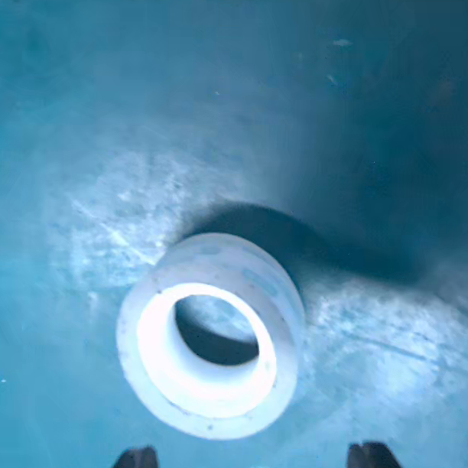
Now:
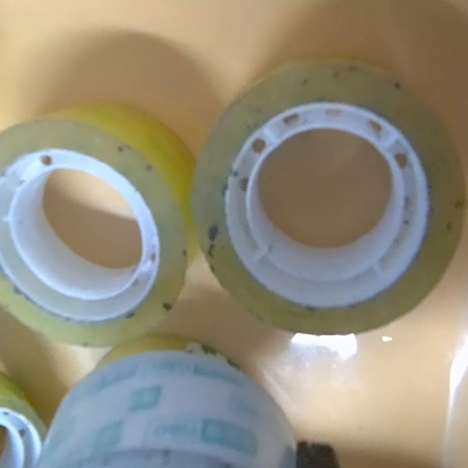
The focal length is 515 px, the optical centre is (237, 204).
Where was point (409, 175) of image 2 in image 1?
moved
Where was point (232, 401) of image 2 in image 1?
moved
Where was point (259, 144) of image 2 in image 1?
moved
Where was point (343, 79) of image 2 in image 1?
moved
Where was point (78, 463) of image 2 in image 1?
moved
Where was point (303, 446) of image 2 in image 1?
on the gripper
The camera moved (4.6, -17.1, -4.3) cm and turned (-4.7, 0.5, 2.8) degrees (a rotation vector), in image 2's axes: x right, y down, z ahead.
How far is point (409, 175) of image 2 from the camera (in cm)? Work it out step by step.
Same point in image 1: it moved, so can't triangulate
Depth ~ 8.4 cm
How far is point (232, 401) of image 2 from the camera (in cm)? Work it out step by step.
Same point in image 1: it moved, so can't triangulate
Depth ~ 8.5 cm
